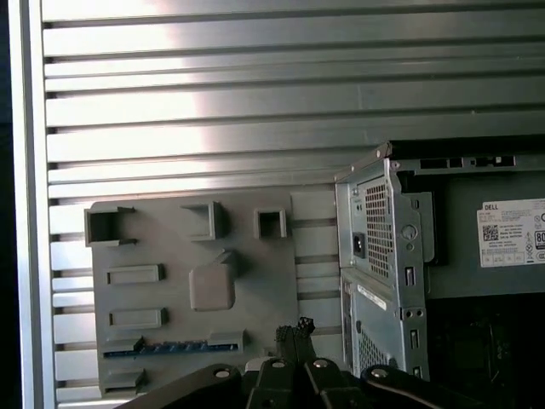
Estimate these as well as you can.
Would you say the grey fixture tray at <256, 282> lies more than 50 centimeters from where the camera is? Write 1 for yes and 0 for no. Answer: 0
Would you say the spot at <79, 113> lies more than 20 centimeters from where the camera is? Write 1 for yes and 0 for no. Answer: 1
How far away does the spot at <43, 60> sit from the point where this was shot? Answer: 37.9 centimeters
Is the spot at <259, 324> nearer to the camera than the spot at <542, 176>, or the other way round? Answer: the spot at <542, 176>
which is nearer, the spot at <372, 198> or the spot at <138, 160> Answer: the spot at <372, 198>
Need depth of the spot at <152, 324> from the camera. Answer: 35.0 centimeters
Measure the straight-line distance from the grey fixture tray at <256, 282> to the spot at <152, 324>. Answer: 11.7 centimeters
